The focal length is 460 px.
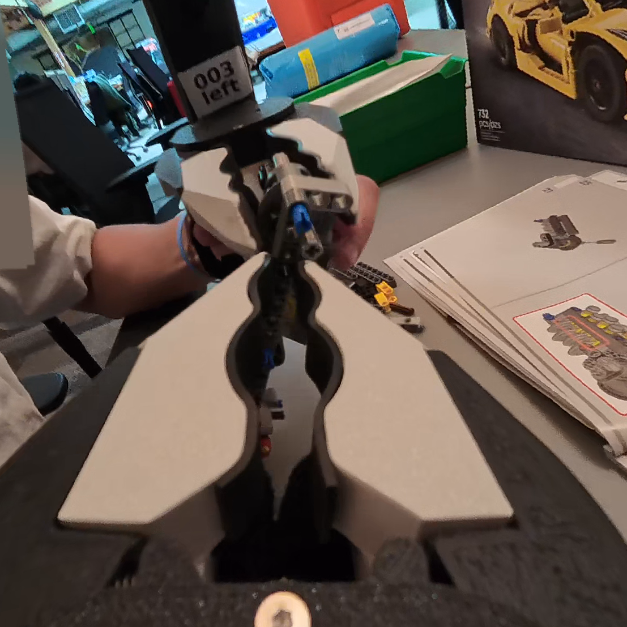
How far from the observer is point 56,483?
0.220 feet

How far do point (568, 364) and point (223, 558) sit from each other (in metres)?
0.225

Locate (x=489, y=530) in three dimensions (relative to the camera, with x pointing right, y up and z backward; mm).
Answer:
(24, -30, -65)

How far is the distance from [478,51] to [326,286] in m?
0.514

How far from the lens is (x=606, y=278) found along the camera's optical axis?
12.58 inches

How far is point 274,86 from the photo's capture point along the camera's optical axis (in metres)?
1.208

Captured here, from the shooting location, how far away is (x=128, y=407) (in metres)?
0.080

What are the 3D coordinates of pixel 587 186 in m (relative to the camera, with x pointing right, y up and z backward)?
(0.245, 0.115, -0.424)

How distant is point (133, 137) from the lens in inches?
182.45

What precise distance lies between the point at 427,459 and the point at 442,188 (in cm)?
49.7

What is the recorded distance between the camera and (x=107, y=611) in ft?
0.164

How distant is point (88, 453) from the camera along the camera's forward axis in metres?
0.072

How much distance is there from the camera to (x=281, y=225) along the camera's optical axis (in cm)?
14.2

